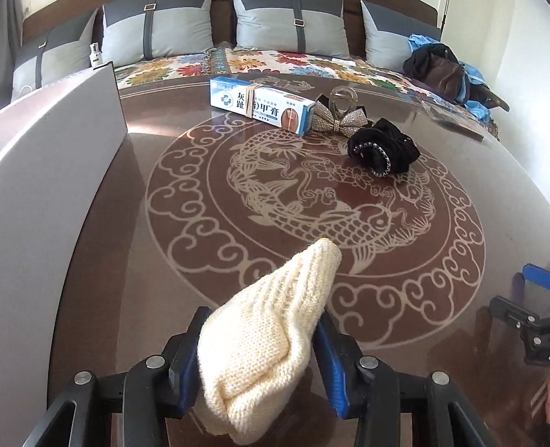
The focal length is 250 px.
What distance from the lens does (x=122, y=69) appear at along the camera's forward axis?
798mm

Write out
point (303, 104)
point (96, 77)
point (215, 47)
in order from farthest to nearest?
point (215, 47)
point (303, 104)
point (96, 77)

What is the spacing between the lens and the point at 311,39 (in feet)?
3.145

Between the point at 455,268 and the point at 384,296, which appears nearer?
the point at 384,296

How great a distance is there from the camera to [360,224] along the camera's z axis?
7.82 inches

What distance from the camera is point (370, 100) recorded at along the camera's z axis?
1.393 feet

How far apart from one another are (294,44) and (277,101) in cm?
98.7

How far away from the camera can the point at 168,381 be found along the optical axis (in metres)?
0.064

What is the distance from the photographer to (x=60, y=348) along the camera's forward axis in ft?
0.342

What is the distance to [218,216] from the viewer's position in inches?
7.43

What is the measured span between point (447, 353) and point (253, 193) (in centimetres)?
19.6

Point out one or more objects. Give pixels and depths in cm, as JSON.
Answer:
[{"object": "rhinestone bow clip", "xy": [338, 118], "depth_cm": 28.4}, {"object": "tabletop", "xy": [183, 285], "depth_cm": 14.9}, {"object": "black velvet scrunchie", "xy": [383, 151], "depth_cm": 20.7}, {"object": "blue-white box", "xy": [262, 106], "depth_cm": 28.0}]

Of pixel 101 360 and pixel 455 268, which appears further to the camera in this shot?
pixel 455 268

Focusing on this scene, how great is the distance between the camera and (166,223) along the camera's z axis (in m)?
0.180

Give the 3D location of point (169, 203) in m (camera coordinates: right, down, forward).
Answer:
(-0.085, -0.017, 0.194)

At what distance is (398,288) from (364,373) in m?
0.112

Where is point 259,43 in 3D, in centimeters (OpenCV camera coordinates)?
(-5.2, -82.4, 94.0)

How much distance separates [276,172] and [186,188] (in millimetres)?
82
